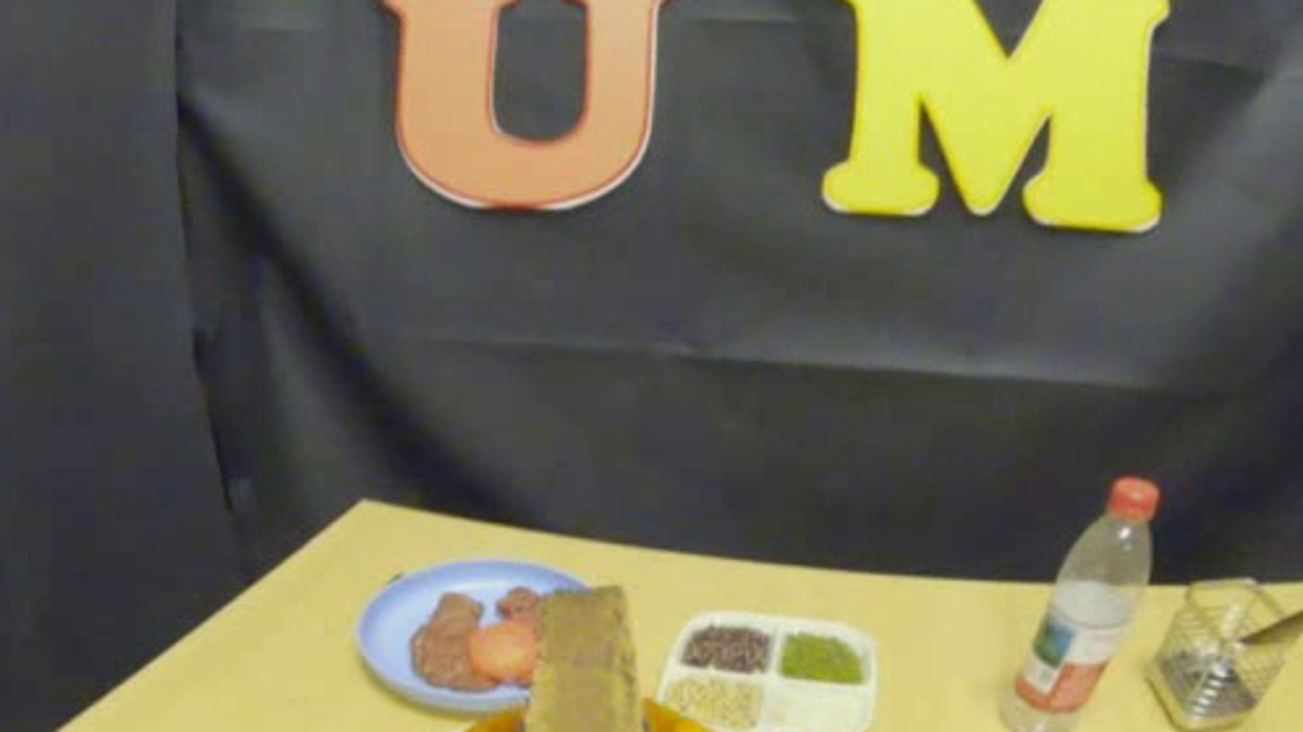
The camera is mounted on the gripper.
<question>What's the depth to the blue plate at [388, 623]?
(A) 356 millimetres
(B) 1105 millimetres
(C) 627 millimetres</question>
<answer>C</answer>
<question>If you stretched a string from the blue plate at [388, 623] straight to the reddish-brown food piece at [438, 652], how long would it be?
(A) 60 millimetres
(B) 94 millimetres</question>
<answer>A</answer>
